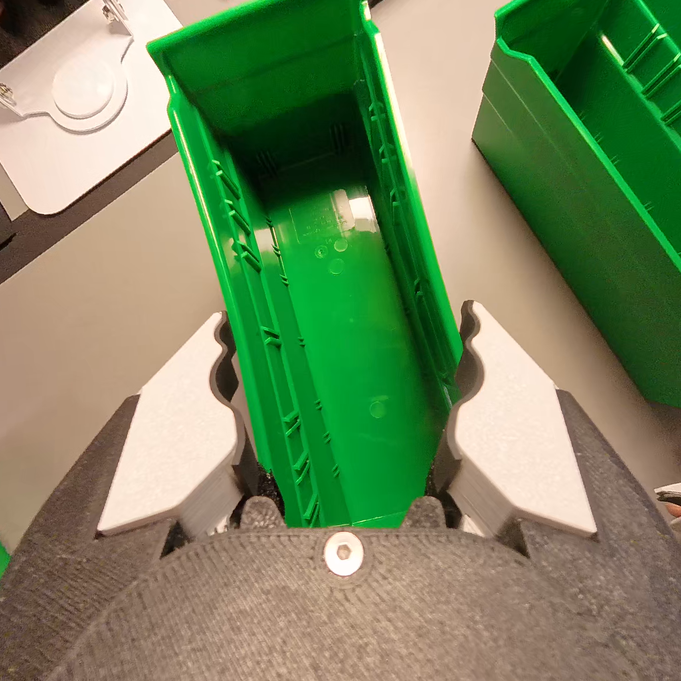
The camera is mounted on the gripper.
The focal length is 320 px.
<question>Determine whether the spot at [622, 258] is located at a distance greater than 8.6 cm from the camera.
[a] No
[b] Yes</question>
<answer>b</answer>
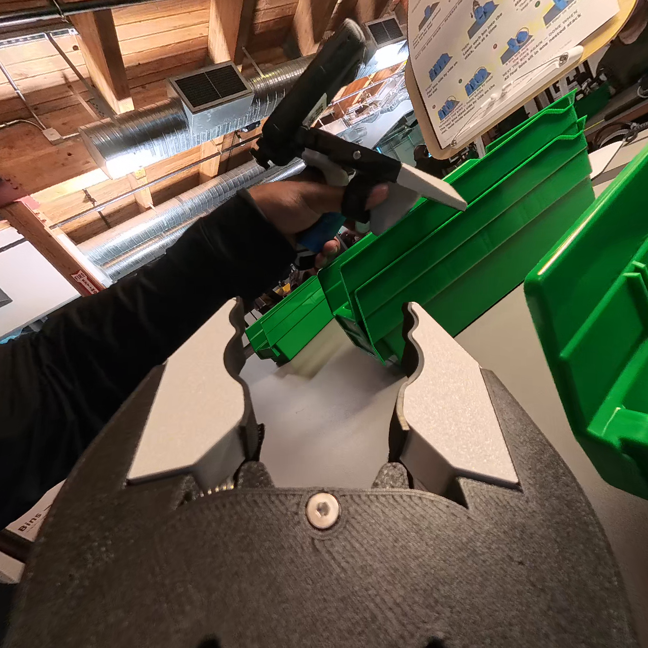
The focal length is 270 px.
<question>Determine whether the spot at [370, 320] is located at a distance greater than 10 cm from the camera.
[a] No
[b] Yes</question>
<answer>b</answer>
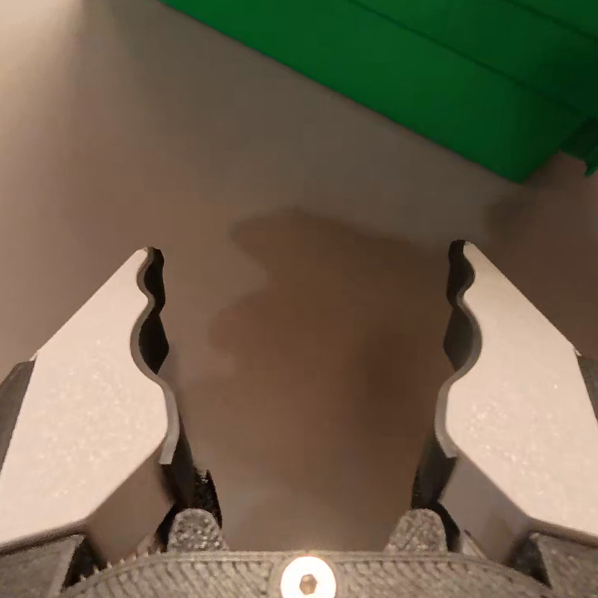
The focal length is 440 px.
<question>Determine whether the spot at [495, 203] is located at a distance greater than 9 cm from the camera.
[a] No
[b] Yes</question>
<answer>b</answer>
